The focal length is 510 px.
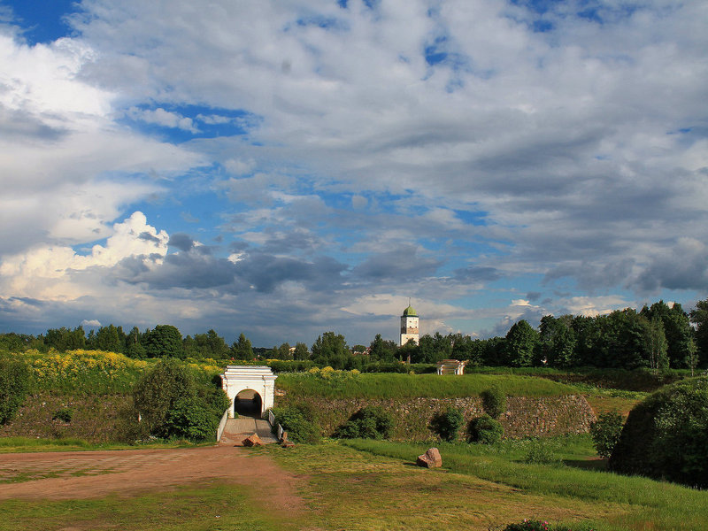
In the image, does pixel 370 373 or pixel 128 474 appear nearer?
pixel 128 474

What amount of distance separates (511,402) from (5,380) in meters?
32.5

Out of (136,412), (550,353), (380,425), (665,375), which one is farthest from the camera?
(550,353)

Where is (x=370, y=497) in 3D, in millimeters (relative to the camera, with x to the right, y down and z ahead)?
(453, 6424, 13969)

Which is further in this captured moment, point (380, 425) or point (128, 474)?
point (380, 425)

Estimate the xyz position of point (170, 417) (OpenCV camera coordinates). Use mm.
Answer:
(-9616, 7948, 26453)

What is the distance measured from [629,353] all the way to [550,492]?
53.5 m

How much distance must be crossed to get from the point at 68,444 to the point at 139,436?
10.7ft

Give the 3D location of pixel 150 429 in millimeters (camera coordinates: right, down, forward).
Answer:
(-10764, 8663, 26656)

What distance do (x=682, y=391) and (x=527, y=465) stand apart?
7.17 meters

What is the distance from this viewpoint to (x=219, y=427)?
2581cm

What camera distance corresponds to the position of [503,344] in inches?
2781

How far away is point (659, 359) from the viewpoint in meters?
57.8

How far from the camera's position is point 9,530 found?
33.4 feet

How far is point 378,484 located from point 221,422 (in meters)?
13.5

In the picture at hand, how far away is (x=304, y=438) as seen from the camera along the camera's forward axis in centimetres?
2628

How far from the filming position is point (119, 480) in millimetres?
16297

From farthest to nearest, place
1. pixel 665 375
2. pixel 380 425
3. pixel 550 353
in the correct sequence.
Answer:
pixel 550 353
pixel 665 375
pixel 380 425

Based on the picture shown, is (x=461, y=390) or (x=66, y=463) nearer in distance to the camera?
(x=66, y=463)

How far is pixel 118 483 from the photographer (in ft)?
51.5

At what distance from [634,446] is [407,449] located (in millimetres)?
9733

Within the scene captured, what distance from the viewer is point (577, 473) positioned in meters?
16.9

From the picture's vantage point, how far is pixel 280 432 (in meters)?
25.6
